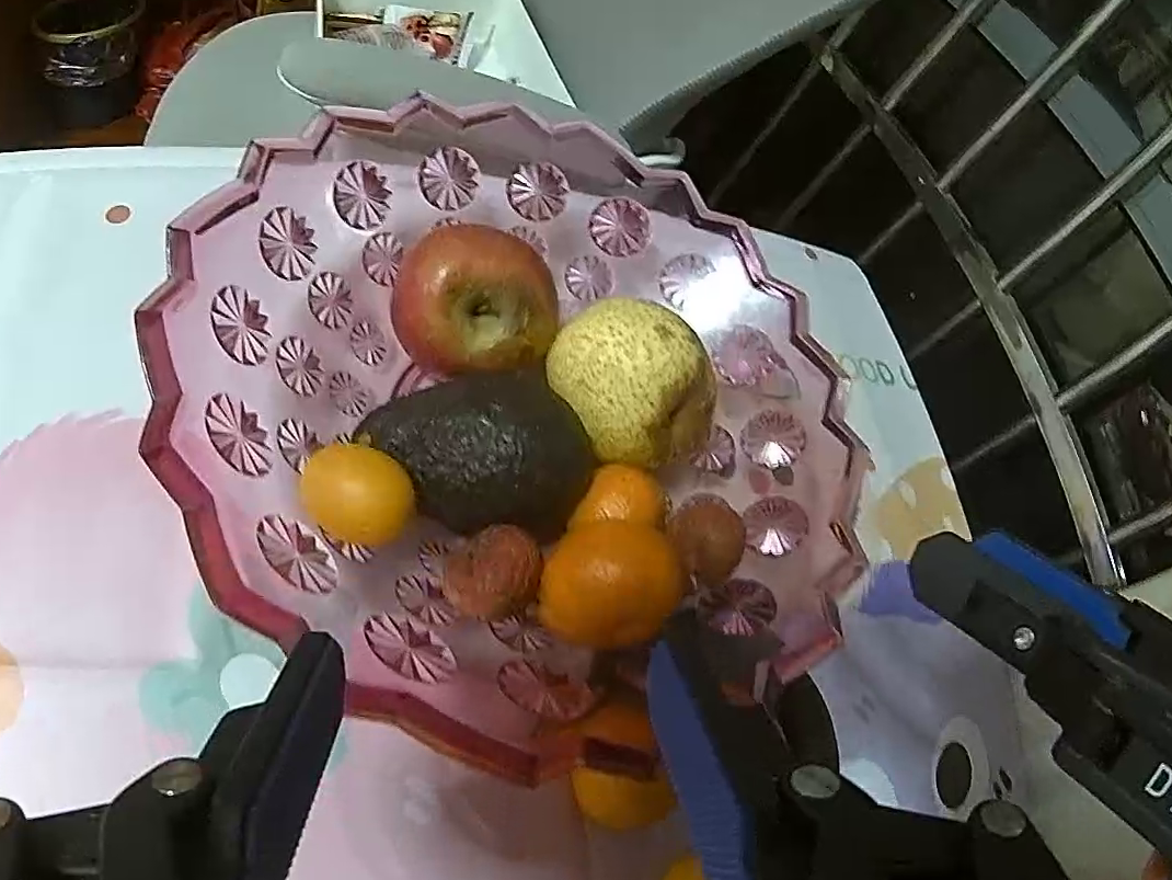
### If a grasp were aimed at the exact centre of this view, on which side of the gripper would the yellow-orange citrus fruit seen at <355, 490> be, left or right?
left

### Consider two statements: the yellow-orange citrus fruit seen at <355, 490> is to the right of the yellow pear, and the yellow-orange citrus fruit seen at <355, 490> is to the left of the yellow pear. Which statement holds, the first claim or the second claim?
the second claim

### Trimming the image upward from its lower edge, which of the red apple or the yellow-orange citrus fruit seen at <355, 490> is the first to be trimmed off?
the yellow-orange citrus fruit

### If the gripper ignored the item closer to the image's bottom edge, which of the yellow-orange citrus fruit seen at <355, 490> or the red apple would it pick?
the red apple

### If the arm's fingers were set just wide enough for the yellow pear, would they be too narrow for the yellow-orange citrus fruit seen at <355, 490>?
no

